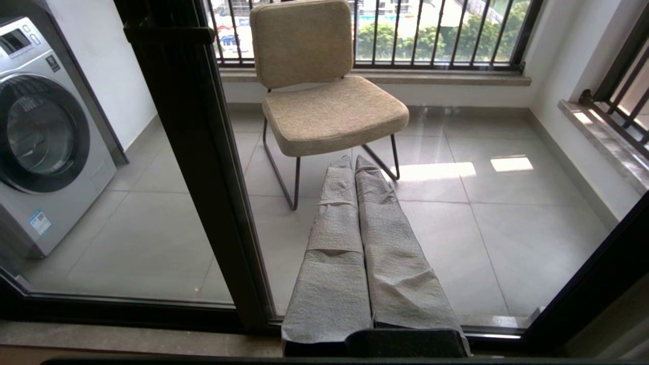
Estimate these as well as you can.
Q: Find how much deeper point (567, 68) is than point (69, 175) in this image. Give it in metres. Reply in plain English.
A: The gap is 0.33m.
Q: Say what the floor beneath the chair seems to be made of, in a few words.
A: Smooth tiles, likely ceramic
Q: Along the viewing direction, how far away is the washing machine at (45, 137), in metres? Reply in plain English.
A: Roughly 1.32m from the viewpoint.
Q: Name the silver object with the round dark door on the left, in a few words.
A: A washing machine
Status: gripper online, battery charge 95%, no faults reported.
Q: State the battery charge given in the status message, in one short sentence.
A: The battery charge is 95%.
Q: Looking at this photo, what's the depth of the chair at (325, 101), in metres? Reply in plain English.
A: It's 1.56m away.
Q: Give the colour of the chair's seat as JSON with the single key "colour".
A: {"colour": "beige"}
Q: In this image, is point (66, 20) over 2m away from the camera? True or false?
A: false
